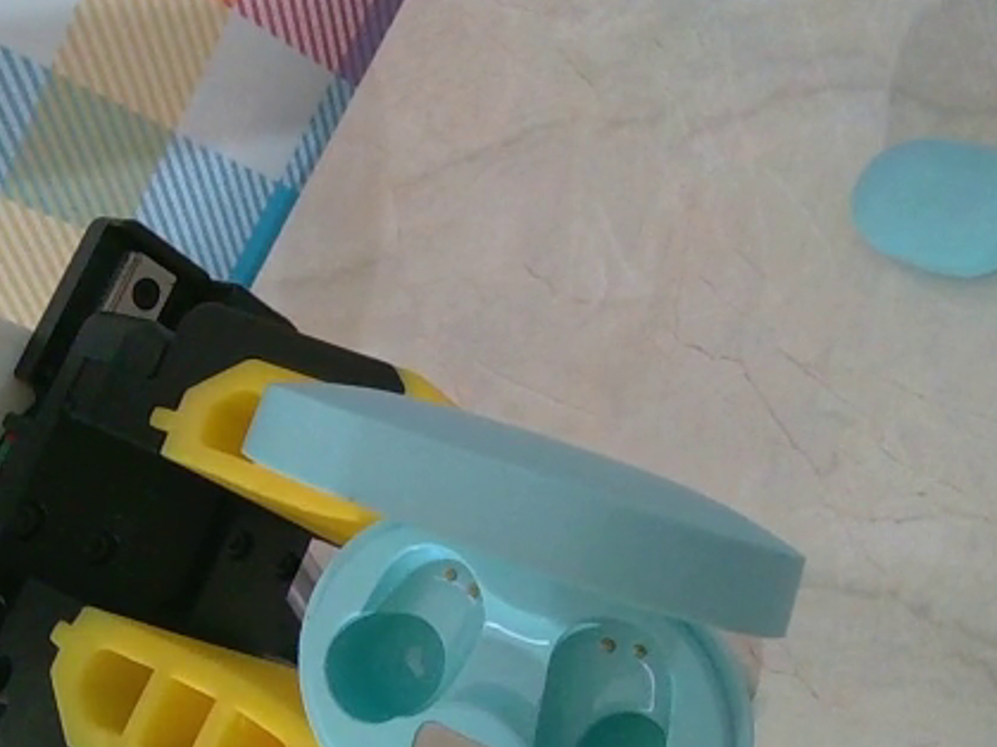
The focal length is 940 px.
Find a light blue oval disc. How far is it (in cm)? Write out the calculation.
Position in the image: (945, 208)
Opposite edges: (924, 270), (967, 144)
Apparent span = √((967 − 924)² + (270 − 144)²) = 133 px
Real span ≈ 4.3 cm
Depth = focal length × real span ÷ apparent span = 940 × 4.3 ÷ 133 = 30.4 cm
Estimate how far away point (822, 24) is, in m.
0.389
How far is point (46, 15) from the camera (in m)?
0.556
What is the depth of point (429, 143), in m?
0.559
